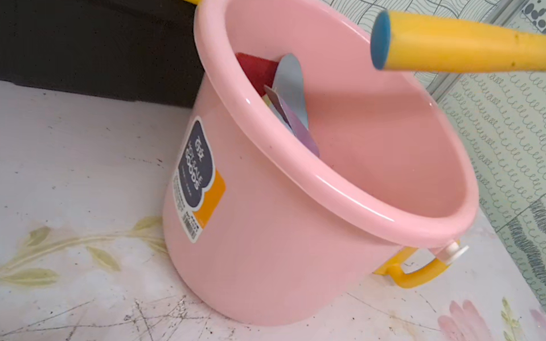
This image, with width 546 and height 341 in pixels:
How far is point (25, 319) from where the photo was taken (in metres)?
0.258

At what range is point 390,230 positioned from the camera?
0.183m

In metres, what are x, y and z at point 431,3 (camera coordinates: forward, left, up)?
(0.733, -0.305, 0.296)

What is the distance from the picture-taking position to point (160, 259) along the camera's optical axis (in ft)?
1.063

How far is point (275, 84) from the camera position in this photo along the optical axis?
321 millimetres

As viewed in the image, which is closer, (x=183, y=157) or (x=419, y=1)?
(x=183, y=157)

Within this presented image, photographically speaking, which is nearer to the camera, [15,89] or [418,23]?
[418,23]

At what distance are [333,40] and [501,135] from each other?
0.601 metres

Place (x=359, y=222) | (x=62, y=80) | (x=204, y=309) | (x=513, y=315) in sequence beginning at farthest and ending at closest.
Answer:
1. (x=513, y=315)
2. (x=62, y=80)
3. (x=204, y=309)
4. (x=359, y=222)

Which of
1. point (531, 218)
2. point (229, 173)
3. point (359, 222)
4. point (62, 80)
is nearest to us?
point (359, 222)

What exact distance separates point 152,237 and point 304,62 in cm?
18.9

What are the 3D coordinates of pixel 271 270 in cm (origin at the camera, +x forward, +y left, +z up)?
(24.7, 0.0, -6.1)

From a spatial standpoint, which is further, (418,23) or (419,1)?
(419,1)

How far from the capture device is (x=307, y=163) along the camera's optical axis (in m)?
0.178

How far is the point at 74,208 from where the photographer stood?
32.2cm

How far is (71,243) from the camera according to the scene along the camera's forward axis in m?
0.302

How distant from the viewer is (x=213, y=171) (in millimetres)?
235

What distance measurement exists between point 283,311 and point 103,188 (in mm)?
177

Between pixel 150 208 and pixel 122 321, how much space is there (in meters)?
0.099

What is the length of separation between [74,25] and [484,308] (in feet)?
1.818

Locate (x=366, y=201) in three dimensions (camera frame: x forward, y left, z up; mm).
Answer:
(180, -46, -14)

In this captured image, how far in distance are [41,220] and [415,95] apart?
1.002ft

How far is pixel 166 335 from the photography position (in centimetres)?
28.5
